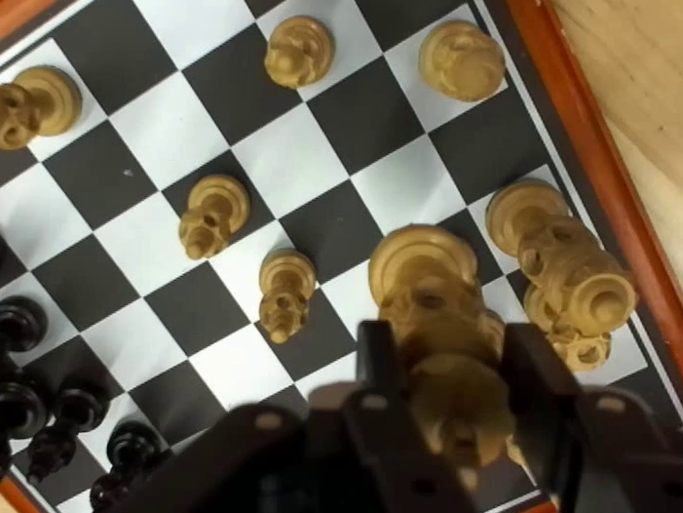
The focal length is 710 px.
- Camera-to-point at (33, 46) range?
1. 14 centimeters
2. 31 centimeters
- 2
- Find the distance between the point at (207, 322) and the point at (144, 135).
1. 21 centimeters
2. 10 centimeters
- 2
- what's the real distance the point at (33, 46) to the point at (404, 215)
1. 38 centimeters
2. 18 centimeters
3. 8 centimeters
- 2
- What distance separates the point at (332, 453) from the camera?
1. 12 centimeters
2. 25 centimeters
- 1
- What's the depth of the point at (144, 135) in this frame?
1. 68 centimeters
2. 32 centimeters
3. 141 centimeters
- 2
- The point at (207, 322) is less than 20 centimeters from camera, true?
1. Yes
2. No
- 2
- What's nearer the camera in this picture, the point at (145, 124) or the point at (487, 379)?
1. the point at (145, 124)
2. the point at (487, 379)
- 2
